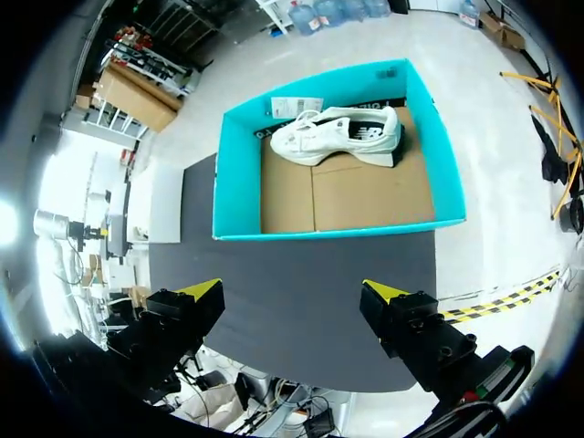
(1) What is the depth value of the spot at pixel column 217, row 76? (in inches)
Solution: About 85.0 in.
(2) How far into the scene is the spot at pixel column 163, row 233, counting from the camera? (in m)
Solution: About 0.589 m.
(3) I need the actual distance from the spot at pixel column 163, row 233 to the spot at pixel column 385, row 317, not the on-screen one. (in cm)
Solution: About 72.9 cm.
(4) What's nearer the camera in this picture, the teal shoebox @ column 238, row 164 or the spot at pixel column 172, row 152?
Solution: The teal shoebox @ column 238, row 164.
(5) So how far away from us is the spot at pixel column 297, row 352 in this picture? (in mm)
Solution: About 397 mm.
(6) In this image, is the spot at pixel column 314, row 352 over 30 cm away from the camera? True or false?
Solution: True.
